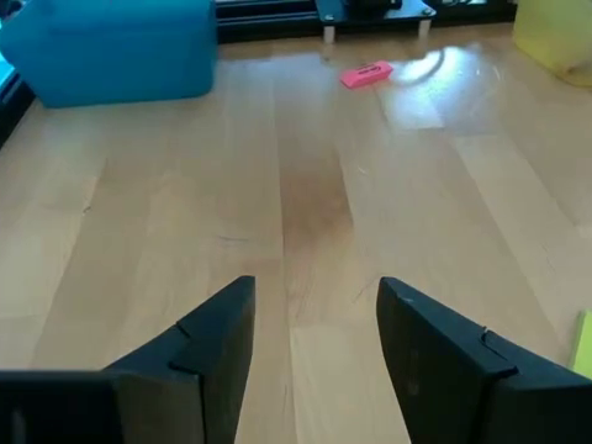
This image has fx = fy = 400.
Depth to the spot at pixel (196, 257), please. 25.4 cm
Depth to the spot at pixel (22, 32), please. 34.6 cm
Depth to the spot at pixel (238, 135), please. 34.0 cm
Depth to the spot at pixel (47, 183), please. 30.7 cm
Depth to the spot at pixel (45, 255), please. 25.7 cm
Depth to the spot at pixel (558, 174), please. 29.4 cm
